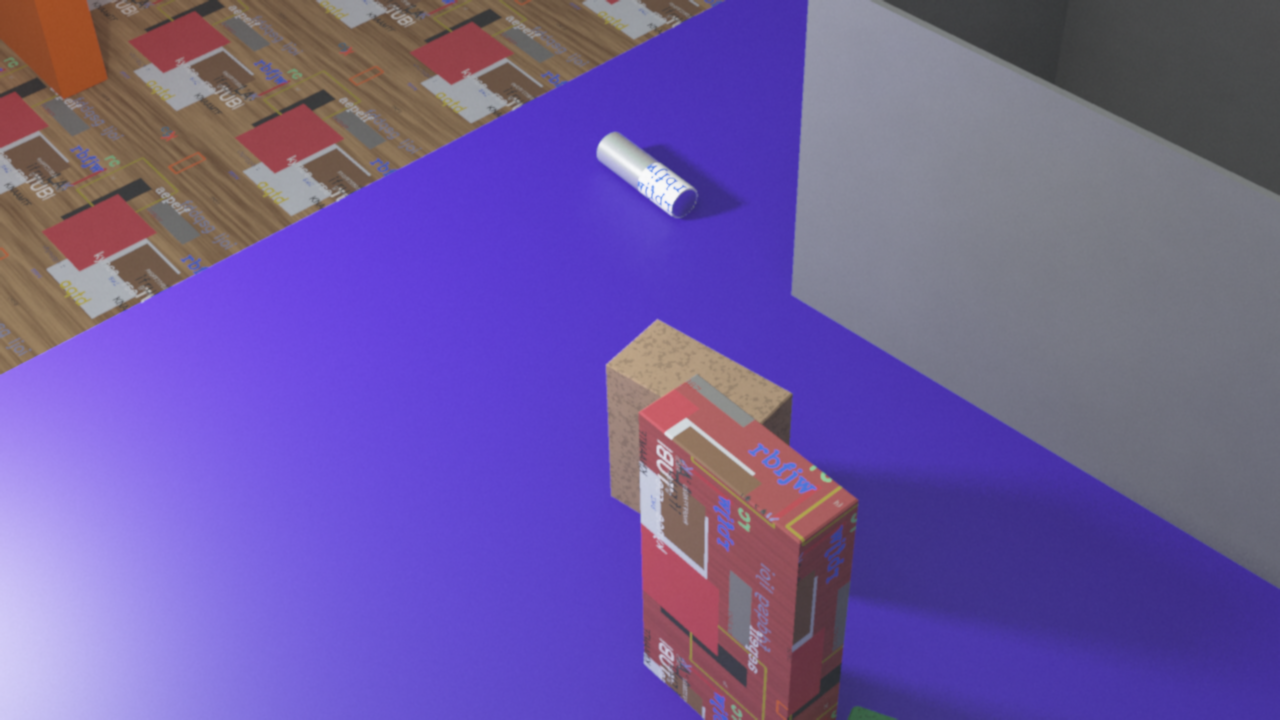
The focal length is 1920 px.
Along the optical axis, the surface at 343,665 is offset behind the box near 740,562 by 134 mm.
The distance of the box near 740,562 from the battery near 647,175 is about 407 mm.
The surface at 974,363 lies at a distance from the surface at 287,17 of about 1707 mm.
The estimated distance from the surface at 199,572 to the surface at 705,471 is 319 mm.
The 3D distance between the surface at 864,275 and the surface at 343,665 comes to 349 mm.
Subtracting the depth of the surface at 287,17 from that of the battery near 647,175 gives -1386 mm.
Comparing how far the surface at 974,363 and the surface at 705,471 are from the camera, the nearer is the surface at 705,471.
